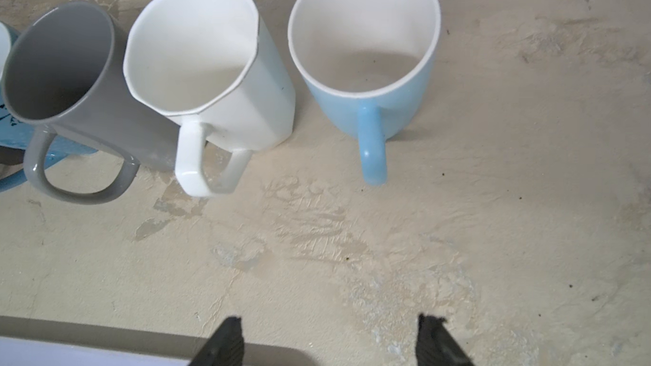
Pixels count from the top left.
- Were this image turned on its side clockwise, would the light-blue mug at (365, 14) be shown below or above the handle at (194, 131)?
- Below
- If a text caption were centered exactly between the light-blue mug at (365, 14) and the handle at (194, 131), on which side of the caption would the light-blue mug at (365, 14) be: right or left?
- Right
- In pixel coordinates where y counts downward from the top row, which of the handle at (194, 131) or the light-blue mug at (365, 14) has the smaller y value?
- The light-blue mug
